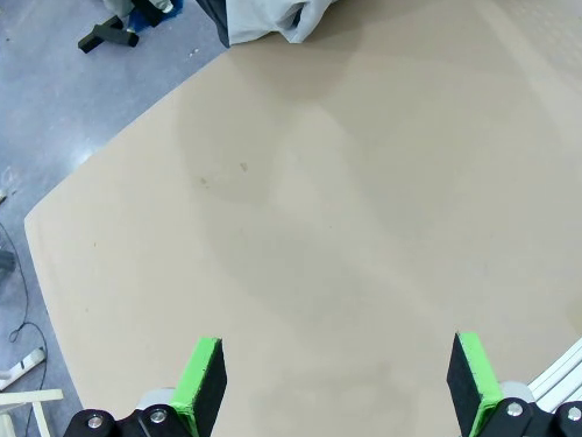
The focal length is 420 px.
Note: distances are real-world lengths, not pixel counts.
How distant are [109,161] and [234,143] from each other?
8.26 inches

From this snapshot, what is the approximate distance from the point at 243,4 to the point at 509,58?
35.8 centimetres

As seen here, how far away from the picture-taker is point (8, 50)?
2344 millimetres

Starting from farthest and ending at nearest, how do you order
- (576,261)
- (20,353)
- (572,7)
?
(20,353)
(572,7)
(576,261)

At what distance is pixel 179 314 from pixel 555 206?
1.522 feet

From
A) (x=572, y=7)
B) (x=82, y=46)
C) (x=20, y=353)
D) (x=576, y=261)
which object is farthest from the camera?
(x=82, y=46)

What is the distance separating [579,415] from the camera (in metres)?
0.076

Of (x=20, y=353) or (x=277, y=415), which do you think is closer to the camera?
(x=277, y=415)

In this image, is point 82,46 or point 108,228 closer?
point 108,228

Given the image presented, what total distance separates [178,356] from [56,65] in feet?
7.488

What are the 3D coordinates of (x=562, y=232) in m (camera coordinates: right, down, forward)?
(0.303, 0.017, 0.400)

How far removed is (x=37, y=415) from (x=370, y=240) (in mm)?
1668

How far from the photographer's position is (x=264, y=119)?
0.540 m

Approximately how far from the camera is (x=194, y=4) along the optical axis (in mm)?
1872

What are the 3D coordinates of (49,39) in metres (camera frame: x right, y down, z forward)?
(-1.531, -1.146, 2.199)

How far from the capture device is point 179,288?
0.509m

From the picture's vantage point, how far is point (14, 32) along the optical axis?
239.8cm

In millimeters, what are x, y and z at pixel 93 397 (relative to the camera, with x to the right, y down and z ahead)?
(-269, 251, 501)

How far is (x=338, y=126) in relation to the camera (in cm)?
50.8

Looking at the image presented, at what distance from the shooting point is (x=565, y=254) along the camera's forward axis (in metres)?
0.394

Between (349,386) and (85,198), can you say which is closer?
(349,386)

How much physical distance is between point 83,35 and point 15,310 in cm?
157.9

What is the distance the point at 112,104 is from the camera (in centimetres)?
183.8
